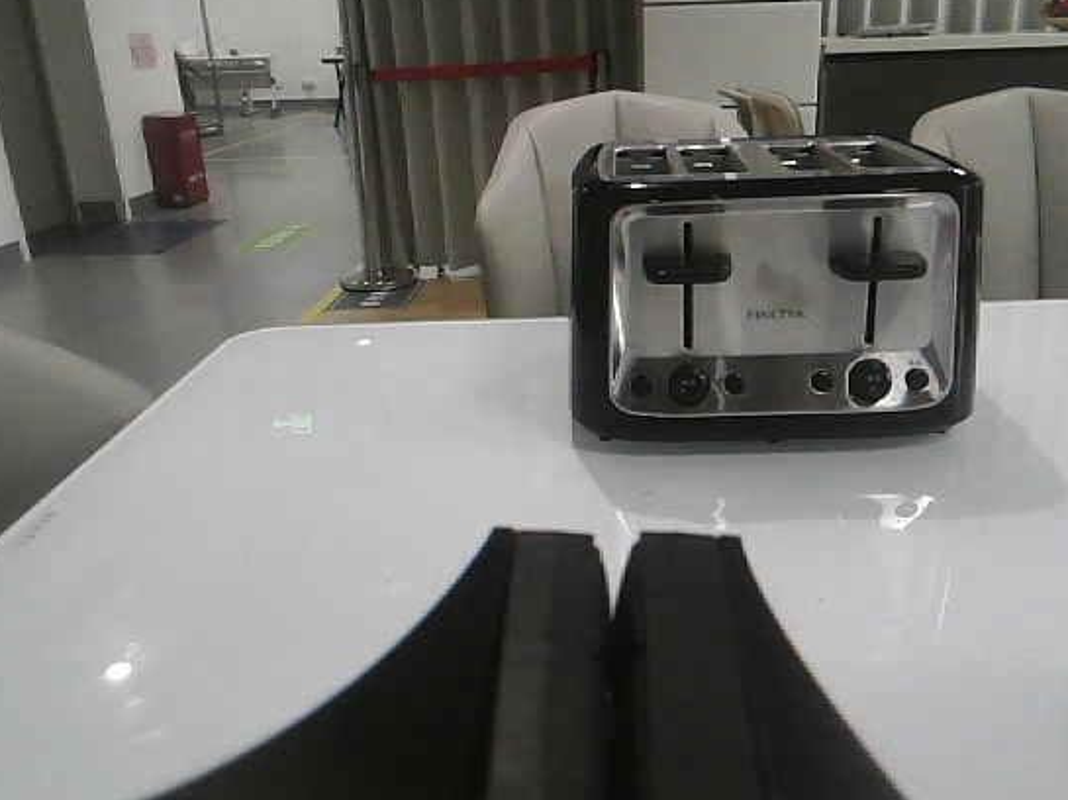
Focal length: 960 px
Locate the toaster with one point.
x=776, y=289

